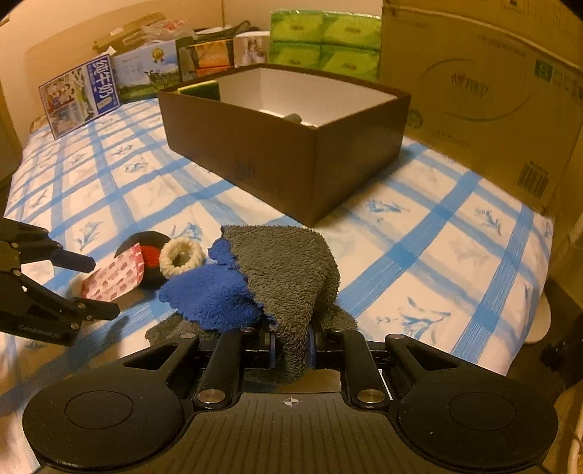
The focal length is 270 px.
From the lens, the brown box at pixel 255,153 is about 11.4 inches away.
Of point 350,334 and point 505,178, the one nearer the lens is point 350,334.
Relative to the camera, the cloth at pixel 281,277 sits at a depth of 4.8 inches.
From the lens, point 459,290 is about 9.5 inches away.
